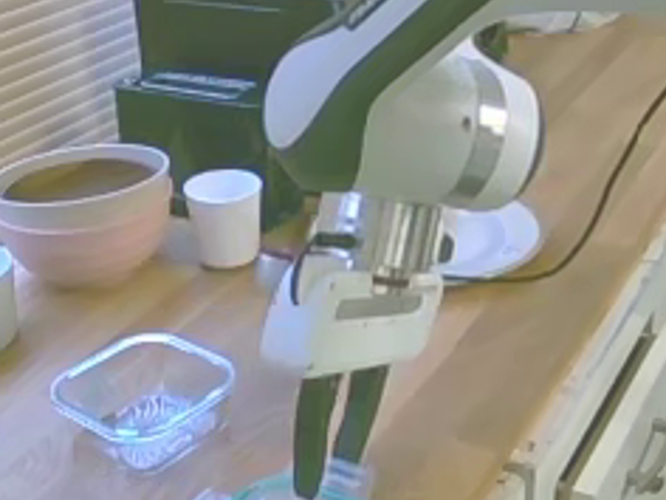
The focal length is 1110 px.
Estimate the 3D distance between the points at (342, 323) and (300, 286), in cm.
5.0
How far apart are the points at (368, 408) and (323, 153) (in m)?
0.269
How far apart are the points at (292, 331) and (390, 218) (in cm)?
10.8
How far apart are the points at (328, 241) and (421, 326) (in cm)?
16.3
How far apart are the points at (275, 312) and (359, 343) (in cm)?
8.2
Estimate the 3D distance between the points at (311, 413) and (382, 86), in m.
0.271
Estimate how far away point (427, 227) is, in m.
0.786
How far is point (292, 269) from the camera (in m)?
0.734
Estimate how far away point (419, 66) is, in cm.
60.3
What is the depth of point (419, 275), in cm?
83.4
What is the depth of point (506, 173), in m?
0.693
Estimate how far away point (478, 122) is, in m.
0.676
